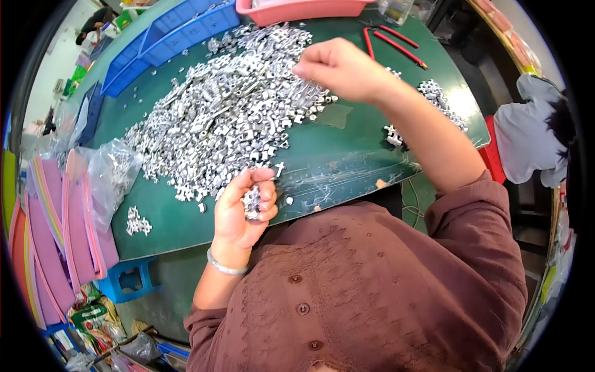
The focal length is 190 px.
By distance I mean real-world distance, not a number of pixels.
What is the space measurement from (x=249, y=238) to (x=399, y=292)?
19.1cm

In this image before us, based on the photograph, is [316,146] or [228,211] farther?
[316,146]

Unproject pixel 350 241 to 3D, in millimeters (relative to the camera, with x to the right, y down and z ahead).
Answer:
(68, 63, 204)

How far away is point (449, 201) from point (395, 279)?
12.4 centimetres

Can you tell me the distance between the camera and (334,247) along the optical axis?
208 mm

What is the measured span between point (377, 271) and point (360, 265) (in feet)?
0.064

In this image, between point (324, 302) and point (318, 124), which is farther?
point (318, 124)

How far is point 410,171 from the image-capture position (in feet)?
0.907

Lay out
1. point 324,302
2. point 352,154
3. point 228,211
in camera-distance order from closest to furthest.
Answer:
1. point 324,302
2. point 228,211
3. point 352,154

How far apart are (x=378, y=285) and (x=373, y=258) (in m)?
0.031

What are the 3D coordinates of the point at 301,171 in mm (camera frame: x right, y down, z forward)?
(17, -23, 301)

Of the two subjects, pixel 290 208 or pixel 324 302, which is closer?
pixel 324 302

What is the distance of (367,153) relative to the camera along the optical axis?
0.288 m

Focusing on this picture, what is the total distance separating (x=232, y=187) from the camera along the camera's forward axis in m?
0.225

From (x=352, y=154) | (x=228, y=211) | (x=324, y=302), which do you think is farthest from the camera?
(x=352, y=154)

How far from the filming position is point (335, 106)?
0.970 ft

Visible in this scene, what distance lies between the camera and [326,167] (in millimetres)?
295

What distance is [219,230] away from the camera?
22.3 centimetres

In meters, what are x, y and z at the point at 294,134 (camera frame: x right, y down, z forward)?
(0.005, -0.084, 0.302)

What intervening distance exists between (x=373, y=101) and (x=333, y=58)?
62mm

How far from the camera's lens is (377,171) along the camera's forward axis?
28.3cm

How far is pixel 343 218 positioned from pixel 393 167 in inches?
4.96

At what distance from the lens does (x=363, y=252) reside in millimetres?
184
